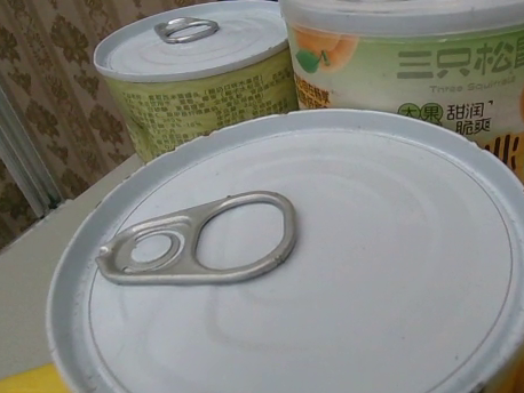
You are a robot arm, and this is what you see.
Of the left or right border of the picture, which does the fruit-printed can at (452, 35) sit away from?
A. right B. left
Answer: B
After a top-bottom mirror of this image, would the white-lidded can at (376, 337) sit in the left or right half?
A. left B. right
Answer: B
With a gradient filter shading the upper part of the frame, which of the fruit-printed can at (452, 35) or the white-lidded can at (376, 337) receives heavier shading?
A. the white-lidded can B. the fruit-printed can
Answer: B
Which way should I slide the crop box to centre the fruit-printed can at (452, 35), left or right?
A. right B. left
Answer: A
